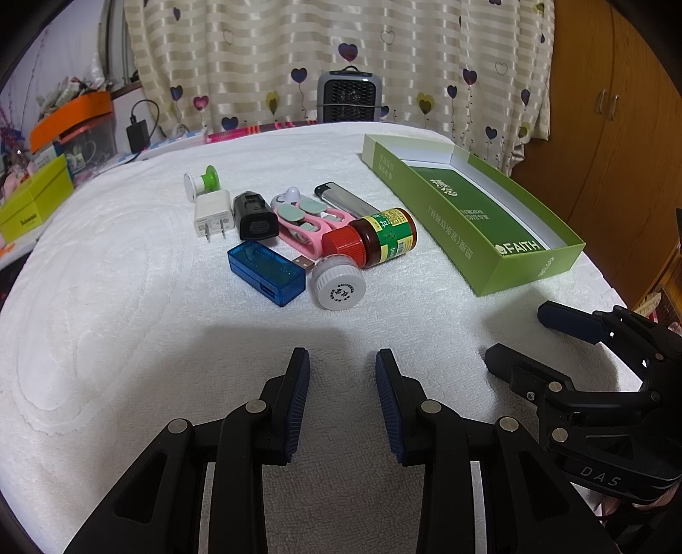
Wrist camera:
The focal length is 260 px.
the depth at the surface at (244, 402)?
A. 0.049 m B. 0.107 m

B

What depth would a depth sensor at the camera report for the surface at (275, 132)?
A. 0.182 m B. 0.126 m C. 0.383 m D. 0.264 m

C

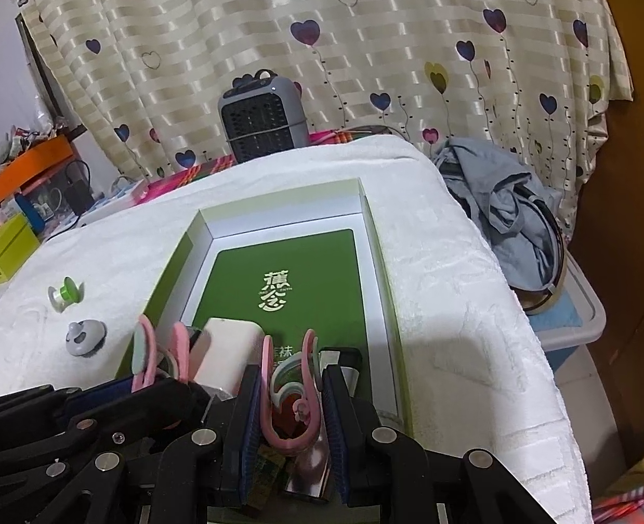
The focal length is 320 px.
the depth at the surface at (519, 173)?
A. 0.417 m B. 3.641 m C. 0.858 m D. 1.768 m

A

What depth would a depth sensor at the camera report for the surface at (364, 201)?
A. 0.090 m B. 0.238 m C. 0.387 m D. 0.146 m

B

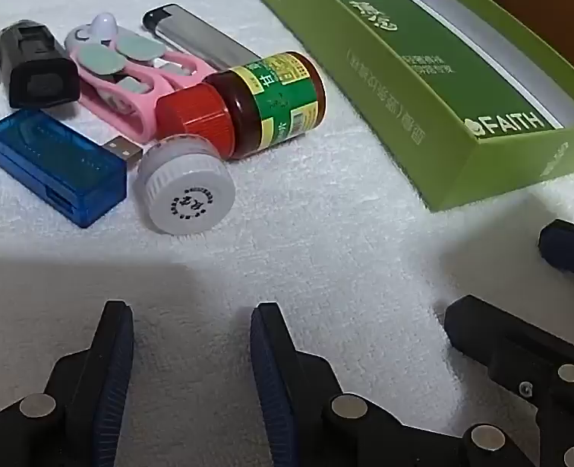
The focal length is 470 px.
the depth at the surface at (253, 300)?
A. 0.014 m B. 0.136 m C. 0.063 m D. 0.030 m

B

What depth would a depth sensor at the camera report for the surface at (318, 65)?
A. 0.093 m B. 0.225 m C. 0.350 m D. 0.145 m

B

